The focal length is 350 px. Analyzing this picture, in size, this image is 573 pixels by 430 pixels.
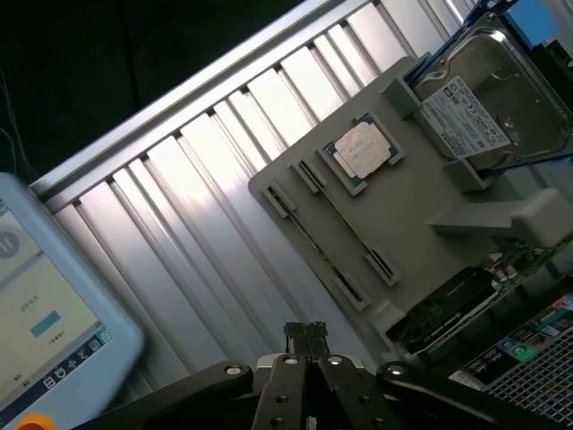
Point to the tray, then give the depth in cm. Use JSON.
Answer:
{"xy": [421, 202], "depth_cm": 34.3}

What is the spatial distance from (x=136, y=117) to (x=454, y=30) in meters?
0.329

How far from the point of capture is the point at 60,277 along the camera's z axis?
30.9cm

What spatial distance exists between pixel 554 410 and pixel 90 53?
1385mm

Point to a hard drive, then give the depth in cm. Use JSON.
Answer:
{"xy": [474, 99], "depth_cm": 24.9}

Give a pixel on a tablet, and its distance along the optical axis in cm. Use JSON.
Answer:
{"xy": [40, 313], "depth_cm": 31.0}

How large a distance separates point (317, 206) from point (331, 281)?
0.074m

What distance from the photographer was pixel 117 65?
44.46 inches

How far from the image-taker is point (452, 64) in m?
0.245

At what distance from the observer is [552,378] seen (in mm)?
270

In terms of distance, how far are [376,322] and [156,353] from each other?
0.702 feet

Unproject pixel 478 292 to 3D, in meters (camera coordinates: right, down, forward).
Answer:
(0.150, 0.057, 0.272)

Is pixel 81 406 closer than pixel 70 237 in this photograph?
Yes

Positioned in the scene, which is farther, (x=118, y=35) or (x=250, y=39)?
(x=118, y=35)

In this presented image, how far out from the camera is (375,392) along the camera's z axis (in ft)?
0.287

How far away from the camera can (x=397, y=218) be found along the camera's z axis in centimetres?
34.2

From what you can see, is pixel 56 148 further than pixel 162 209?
Yes

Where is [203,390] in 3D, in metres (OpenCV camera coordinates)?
(-0.021, 0.044, 0.091)

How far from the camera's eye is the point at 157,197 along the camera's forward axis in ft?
1.129

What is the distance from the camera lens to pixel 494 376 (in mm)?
303

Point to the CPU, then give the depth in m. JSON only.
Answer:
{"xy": [362, 150], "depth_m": 0.328}
